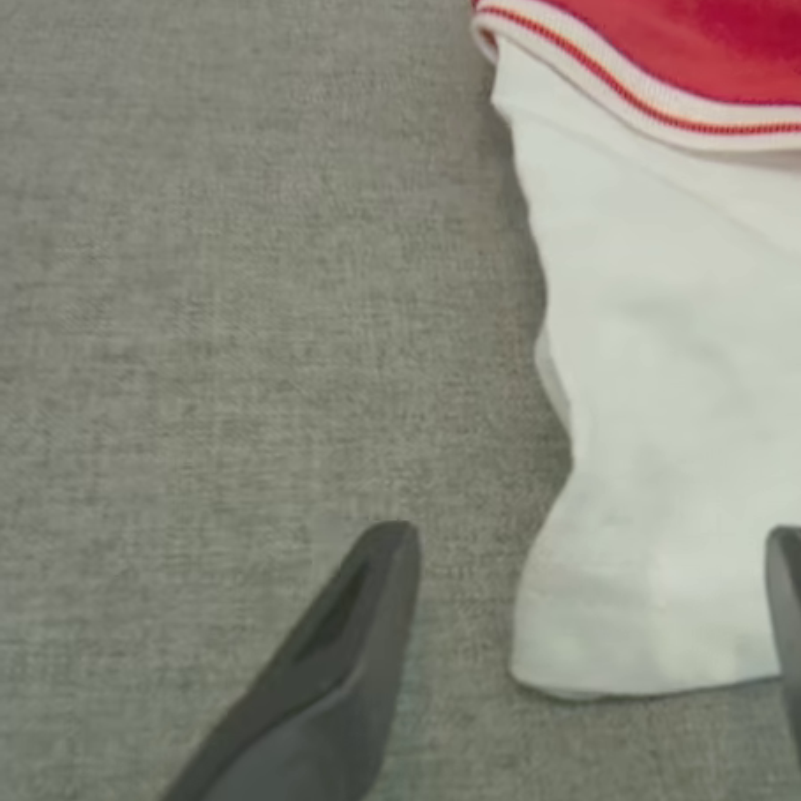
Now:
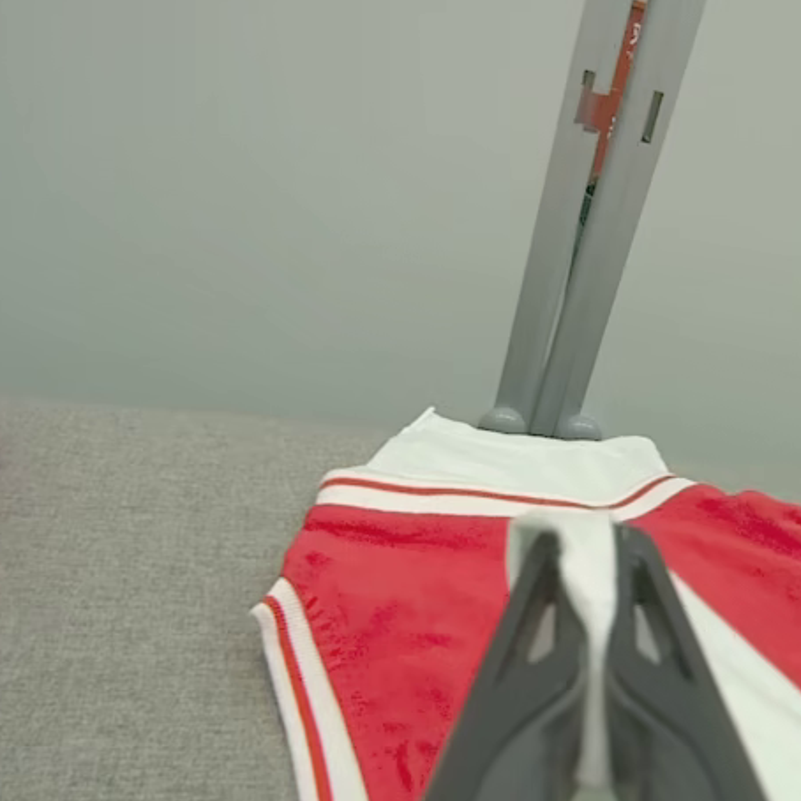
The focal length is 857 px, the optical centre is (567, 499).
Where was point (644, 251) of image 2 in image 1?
out of view
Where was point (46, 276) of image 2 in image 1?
out of view
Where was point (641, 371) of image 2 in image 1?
out of view
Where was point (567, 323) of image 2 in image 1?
out of view
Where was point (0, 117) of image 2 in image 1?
out of view
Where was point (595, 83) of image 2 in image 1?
out of view
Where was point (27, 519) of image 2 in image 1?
out of view
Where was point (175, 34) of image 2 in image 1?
out of view
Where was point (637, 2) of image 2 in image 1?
out of view
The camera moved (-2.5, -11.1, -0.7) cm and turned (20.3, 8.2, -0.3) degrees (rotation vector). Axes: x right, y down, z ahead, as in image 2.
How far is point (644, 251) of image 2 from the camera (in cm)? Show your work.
Same point in image 1: out of view, so can't triangulate
Depth by eye ≈ 66.6 cm
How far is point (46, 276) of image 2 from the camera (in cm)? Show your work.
Same point in image 1: out of view, so can't triangulate
Depth by eye ≈ 57.9 cm
